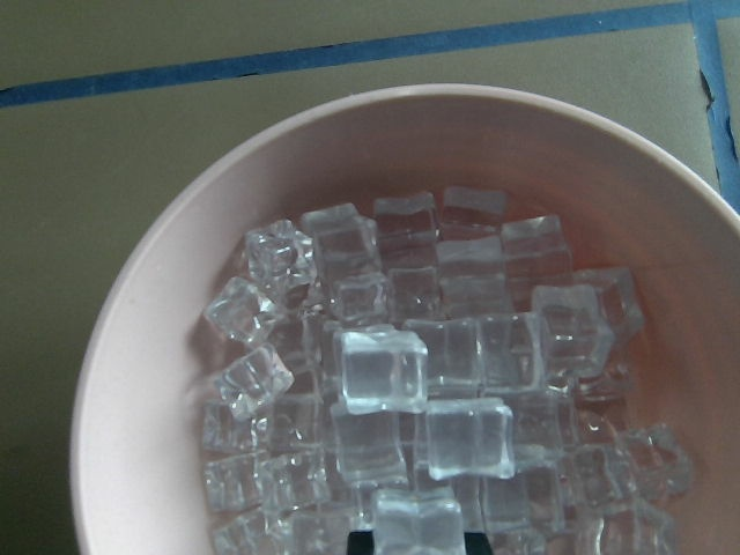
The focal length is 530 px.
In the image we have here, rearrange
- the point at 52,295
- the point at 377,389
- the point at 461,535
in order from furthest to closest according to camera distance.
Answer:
the point at 52,295
the point at 377,389
the point at 461,535

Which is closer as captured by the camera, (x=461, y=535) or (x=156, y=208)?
(x=461, y=535)

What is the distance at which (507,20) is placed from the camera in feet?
0.819

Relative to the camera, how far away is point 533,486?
0.588ft

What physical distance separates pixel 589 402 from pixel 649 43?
0.170 m

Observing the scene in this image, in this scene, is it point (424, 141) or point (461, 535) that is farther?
point (424, 141)

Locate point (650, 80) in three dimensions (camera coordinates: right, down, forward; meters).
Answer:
(0.127, -0.089, 0.243)

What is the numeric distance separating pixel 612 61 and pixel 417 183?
0.123m

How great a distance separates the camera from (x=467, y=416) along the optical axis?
0.169m

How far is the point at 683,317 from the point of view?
0.174 meters

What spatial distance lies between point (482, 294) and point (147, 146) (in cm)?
17.6

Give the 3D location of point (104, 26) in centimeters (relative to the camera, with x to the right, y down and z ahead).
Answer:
(-13.2, -12.3, 26.3)

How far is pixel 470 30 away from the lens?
0.822ft

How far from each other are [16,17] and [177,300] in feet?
0.658

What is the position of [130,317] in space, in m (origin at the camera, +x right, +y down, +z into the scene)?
(-0.071, 0.012, 0.158)

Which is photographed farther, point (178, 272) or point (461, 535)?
point (178, 272)

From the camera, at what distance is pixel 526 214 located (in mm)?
196

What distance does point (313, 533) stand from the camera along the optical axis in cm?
18.7

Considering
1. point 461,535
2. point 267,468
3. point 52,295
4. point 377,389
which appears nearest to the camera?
point 461,535

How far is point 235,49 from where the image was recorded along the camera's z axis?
0.258m

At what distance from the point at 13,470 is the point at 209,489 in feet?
0.399

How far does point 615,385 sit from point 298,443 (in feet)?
0.376

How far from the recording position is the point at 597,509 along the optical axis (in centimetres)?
18.2
